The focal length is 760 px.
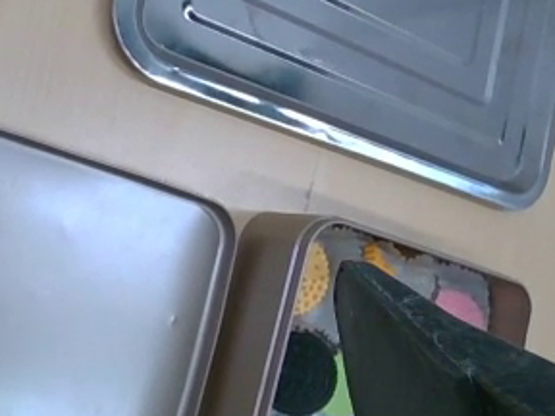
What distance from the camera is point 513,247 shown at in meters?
0.561

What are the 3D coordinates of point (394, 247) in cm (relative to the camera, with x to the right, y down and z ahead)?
(6.6, 2.3, 44.7)

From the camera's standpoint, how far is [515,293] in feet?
1.595

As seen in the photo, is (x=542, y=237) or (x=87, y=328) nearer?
(x=87, y=328)

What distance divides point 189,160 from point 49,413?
0.149m

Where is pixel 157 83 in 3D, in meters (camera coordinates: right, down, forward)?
(-0.063, -0.065, 0.389)

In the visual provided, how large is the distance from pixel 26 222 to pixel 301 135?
0.170 m

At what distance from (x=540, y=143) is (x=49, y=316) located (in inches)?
14.72

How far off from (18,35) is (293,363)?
0.223 m

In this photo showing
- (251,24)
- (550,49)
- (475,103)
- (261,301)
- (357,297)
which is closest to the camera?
(357,297)

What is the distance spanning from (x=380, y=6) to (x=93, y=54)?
0.646 ft

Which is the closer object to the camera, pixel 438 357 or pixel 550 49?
pixel 438 357

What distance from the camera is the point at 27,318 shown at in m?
0.355

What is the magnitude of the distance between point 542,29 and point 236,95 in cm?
27.2

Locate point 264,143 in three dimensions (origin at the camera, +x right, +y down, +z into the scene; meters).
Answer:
(-0.008, -0.037, 0.433)

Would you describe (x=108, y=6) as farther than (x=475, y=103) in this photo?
No

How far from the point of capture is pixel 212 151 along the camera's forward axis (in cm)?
41.3

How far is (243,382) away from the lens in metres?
0.387

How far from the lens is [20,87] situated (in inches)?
13.70

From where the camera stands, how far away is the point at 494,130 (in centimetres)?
54.3

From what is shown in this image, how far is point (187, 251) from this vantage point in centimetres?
40.5

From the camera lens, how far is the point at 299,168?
1.471ft

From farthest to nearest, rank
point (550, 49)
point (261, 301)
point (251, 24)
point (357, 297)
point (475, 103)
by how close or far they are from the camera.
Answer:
1. point (550, 49)
2. point (475, 103)
3. point (251, 24)
4. point (261, 301)
5. point (357, 297)
